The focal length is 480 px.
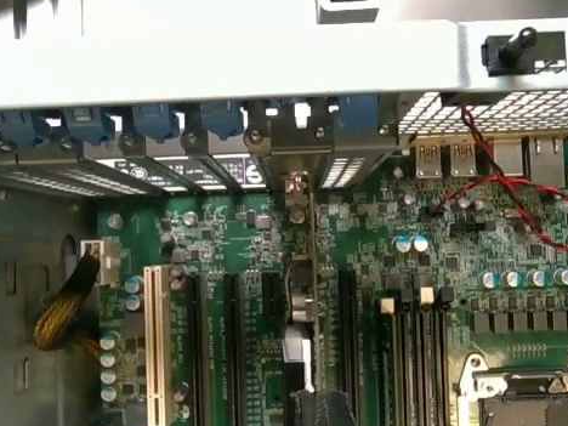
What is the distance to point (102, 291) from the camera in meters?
0.261

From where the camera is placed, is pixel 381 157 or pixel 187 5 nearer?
pixel 381 157

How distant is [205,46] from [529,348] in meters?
0.235

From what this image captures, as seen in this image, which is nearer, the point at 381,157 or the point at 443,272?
the point at 381,157

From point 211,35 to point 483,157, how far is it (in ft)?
0.586

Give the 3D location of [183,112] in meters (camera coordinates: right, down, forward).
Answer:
(-0.032, -0.032, 0.152)

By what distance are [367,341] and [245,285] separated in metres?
0.072

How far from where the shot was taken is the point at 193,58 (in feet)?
0.369

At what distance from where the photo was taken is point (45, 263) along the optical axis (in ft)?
0.735

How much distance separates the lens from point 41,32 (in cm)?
28.8

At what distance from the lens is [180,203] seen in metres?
0.264

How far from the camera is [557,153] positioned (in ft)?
0.757

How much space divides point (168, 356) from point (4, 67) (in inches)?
7.06

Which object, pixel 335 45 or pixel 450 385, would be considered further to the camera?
pixel 450 385

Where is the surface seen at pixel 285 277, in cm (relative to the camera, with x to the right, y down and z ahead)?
(0.1, 3.5, 25.5)

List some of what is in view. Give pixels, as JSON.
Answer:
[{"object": "card", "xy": [302, 285]}]

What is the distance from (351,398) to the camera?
0.252m

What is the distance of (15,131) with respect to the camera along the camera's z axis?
14.3 cm
